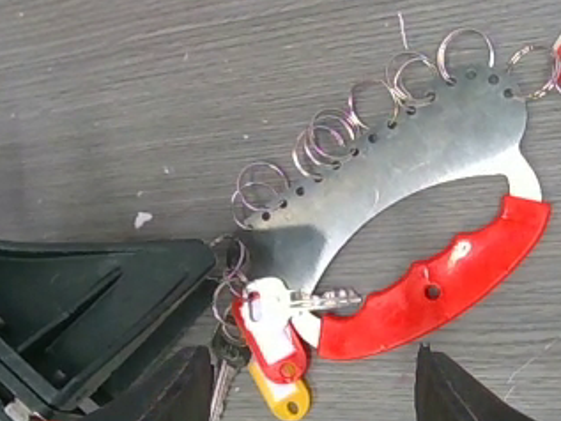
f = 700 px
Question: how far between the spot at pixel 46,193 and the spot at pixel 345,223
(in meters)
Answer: 0.164

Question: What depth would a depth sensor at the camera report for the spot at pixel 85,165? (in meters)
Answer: 0.365

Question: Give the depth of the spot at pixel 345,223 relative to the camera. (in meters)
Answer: 0.311

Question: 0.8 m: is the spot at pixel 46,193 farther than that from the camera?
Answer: no

